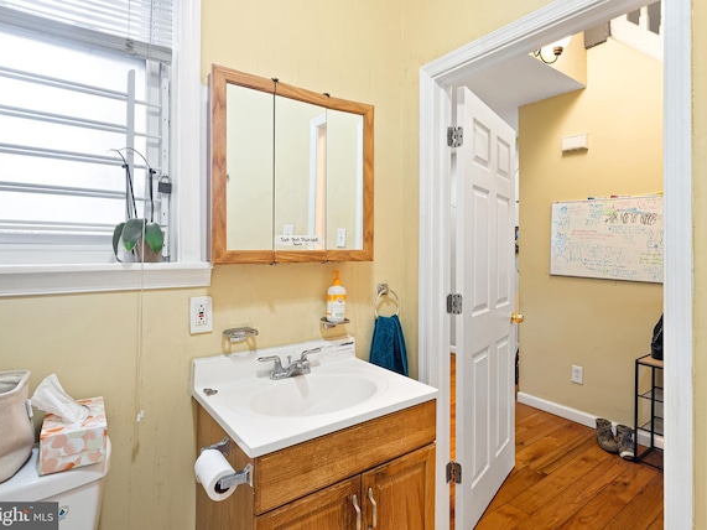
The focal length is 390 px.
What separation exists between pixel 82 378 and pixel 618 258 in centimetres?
296

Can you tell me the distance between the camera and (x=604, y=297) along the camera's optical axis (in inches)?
106

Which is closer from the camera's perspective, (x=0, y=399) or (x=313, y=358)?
(x=0, y=399)

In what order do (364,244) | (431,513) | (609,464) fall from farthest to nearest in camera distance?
1. (609,464)
2. (364,244)
3. (431,513)

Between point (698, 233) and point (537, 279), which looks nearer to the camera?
point (698, 233)

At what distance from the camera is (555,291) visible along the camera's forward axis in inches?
117

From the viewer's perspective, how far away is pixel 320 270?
1596 mm

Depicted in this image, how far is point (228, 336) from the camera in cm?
137

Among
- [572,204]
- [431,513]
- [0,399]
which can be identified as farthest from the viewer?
[572,204]

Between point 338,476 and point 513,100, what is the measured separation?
3008mm

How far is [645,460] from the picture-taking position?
2.36 m

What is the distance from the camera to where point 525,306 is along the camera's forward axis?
319cm

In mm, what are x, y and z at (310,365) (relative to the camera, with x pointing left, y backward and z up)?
(163, -1507, -385)

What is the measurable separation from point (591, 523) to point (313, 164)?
2094 millimetres

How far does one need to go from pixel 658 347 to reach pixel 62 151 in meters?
2.99

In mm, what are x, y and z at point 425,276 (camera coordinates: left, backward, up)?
(-320, -1726, -52)

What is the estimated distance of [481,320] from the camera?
6.05 ft

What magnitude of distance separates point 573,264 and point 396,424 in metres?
2.26

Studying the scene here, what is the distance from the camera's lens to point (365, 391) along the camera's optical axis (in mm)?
1395

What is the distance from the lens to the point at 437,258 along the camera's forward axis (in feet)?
5.57

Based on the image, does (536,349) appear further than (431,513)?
Yes

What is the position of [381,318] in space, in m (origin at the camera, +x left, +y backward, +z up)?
(-0.13, -1.72, -0.24)

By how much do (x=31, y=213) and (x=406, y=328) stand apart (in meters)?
1.42
